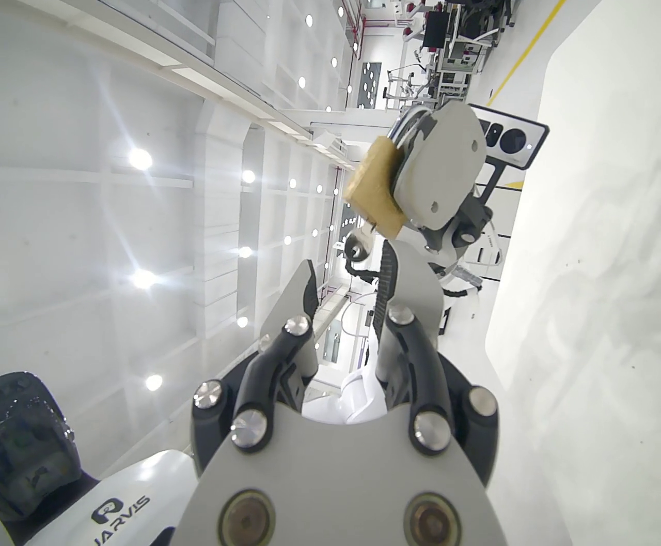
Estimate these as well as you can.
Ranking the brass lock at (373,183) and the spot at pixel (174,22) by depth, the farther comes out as the spot at pixel (174,22).
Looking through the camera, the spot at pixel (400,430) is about 0.07 m away.
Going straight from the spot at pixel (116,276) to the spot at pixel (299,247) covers 4.11 m.
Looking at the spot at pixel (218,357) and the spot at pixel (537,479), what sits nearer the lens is the spot at pixel (537,479).
